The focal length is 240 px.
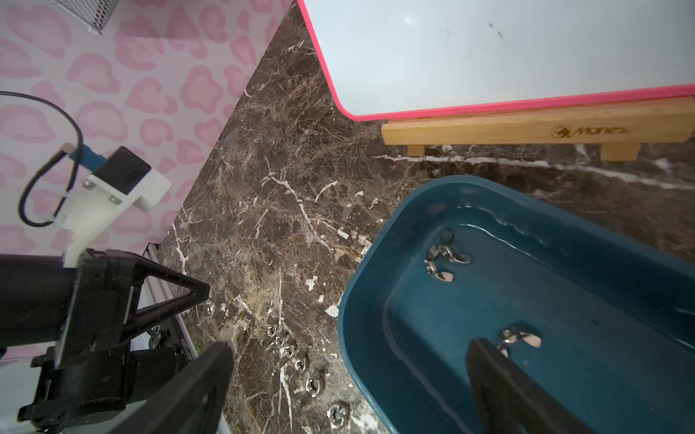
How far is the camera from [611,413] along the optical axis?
0.151m

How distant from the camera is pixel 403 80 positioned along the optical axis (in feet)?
0.694

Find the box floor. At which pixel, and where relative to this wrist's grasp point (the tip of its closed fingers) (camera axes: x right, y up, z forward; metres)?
(564, 300), offset (0.159, -0.005, 0.081)

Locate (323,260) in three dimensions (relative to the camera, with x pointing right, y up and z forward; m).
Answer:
(-0.027, -0.049, 0.303)

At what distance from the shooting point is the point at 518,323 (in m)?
0.187

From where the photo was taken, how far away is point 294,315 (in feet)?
0.994

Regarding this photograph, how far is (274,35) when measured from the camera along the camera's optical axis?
21.48 inches

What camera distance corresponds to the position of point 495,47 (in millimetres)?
166

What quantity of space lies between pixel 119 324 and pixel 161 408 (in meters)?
0.167

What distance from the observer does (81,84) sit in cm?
41.7

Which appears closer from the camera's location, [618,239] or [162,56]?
[618,239]

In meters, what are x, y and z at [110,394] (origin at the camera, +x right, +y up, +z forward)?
(-0.283, -0.199, 0.293)

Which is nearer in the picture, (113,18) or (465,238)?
(465,238)

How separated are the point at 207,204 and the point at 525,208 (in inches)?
20.36

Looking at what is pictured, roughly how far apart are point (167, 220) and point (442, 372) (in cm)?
64.8

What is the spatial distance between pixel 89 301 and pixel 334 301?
20.1 cm

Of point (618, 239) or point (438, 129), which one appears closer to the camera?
point (618, 239)

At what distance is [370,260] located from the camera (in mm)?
199
